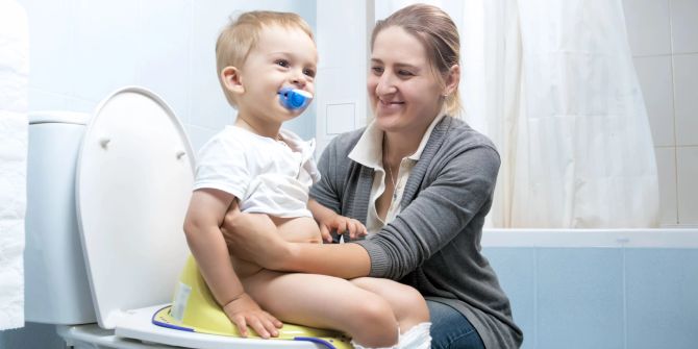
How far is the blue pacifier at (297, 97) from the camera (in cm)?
95.9
